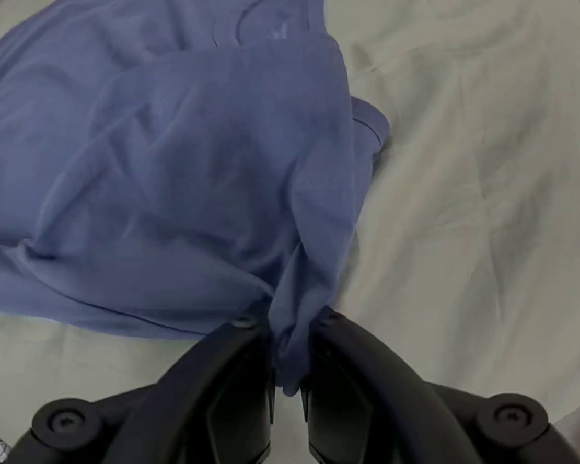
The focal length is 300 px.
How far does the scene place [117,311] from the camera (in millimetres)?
154

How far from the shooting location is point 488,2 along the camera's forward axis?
0.176 meters

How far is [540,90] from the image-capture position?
0.150 meters

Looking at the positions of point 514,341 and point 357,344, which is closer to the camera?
point 357,344

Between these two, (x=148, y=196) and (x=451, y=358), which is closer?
(x=451, y=358)

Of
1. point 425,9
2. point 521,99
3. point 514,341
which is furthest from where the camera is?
point 425,9

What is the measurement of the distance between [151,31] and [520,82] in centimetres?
30.2

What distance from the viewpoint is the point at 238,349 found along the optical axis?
0.264ft

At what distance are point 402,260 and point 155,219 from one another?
13.6cm

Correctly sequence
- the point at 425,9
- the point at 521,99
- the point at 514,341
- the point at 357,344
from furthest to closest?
the point at 425,9, the point at 521,99, the point at 514,341, the point at 357,344

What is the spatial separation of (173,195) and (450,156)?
159mm

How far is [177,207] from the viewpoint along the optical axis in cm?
16.2

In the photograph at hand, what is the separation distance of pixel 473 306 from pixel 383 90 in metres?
0.133

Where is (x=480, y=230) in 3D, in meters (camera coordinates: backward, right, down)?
(-0.135, 0.098, 0.003)

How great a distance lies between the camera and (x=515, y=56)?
6.26 inches

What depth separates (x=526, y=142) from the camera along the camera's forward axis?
142 mm

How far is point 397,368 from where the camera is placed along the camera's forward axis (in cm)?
6.8

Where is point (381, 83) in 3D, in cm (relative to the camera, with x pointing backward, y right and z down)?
(-16.2, 5.8, -9.0)

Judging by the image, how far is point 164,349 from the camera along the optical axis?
0.501 feet

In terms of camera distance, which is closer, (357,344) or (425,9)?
(357,344)

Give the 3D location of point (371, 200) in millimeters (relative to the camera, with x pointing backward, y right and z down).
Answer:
(-144, 41, -15)

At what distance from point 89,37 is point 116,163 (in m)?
0.171

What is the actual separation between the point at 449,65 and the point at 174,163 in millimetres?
193
